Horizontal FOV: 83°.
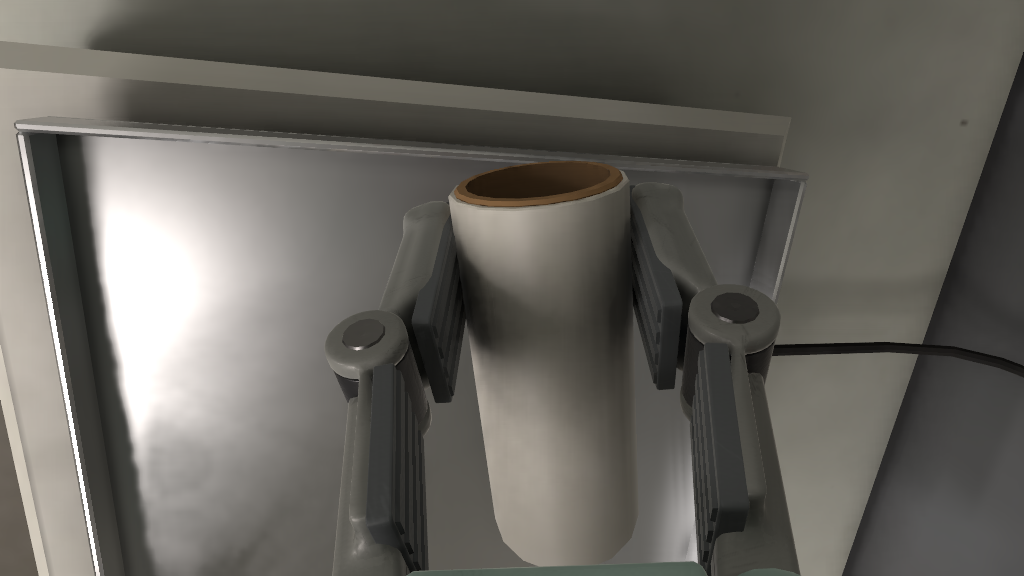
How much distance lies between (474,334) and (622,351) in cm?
3.4

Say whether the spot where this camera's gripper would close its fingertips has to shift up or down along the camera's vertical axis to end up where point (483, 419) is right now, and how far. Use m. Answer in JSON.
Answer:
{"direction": "down", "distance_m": 0.038}

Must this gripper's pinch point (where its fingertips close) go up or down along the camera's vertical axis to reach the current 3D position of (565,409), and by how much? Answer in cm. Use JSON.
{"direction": "down", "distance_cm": 3.2}

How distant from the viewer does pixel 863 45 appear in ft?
1.24

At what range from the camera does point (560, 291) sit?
11.7cm

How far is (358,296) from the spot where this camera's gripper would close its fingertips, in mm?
101

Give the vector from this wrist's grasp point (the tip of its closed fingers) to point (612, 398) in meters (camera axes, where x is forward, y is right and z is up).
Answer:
(-0.003, 0.015, -0.030)

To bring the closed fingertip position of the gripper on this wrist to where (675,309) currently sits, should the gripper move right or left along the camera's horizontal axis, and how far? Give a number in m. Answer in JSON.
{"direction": "right", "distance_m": 0.022}

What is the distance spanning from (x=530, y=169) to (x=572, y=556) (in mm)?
98

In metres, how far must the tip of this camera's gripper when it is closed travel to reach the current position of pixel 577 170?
0.03

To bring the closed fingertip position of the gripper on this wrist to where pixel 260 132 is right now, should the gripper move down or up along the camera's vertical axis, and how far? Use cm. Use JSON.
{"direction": "up", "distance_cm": 4.5}

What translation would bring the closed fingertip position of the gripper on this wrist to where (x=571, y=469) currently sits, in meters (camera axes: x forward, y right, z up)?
(-0.002, 0.006, -0.047)

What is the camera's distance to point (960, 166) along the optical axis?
1.411ft

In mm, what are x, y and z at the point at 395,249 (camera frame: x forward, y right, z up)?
(211, -42, 14)

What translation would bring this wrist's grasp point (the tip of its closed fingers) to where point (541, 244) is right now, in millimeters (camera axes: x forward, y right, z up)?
(-22, -2, 4)

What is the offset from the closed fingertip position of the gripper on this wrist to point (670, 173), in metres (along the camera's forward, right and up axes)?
(0.092, 0.055, 0.040)

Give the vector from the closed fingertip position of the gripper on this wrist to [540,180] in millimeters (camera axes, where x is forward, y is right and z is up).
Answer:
(15, 0, 23)

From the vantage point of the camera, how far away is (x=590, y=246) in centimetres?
11.6

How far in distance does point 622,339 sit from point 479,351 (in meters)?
0.03

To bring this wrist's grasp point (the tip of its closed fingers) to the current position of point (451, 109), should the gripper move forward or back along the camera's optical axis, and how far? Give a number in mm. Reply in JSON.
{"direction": "forward", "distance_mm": 81}
